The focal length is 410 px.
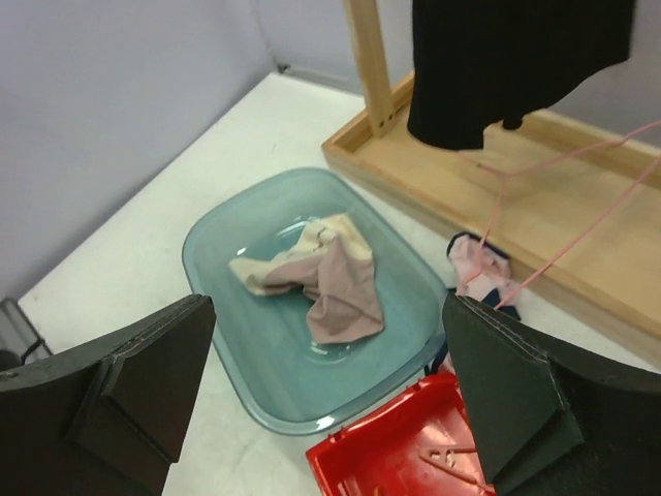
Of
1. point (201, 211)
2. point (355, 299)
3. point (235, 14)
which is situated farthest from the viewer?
point (235, 14)

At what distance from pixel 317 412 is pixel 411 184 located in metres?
0.361

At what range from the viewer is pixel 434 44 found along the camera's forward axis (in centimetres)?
41.2

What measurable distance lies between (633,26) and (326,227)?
0.426 meters

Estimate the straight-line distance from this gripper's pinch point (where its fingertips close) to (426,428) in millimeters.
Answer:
349

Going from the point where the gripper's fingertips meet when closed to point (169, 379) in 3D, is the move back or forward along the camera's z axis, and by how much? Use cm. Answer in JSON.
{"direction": "back", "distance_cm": 4.2}

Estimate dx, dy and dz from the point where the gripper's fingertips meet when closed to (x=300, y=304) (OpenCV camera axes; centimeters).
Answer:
(-3.6, 6.1, 41.6)

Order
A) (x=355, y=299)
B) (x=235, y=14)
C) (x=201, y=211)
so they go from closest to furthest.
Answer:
(x=355, y=299)
(x=201, y=211)
(x=235, y=14)

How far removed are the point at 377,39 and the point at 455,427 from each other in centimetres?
52.1

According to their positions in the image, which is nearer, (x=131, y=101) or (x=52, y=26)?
(x=52, y=26)

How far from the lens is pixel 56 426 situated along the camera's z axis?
6.2cm

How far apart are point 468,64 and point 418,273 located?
226mm

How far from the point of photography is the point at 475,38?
1.272ft

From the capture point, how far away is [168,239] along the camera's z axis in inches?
28.03

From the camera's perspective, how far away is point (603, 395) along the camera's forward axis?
62 mm

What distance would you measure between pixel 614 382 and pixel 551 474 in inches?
0.96

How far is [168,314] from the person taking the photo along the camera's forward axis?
0.378 feet

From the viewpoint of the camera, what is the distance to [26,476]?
0.060 meters

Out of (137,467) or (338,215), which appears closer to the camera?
(137,467)

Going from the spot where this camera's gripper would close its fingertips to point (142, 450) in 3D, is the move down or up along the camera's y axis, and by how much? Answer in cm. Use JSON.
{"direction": "down", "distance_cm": 2.8}

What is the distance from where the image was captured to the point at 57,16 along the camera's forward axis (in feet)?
2.017

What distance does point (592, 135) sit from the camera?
1.793 feet

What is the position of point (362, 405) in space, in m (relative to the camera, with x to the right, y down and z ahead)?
(0.032, 0.151, 0.386)

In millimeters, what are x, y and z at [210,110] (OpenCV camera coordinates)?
(-256, -296, 879)

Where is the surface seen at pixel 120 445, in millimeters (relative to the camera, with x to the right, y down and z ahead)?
(-42, 40, 82)

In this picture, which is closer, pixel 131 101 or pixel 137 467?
pixel 137 467

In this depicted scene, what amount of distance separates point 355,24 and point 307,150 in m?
0.248
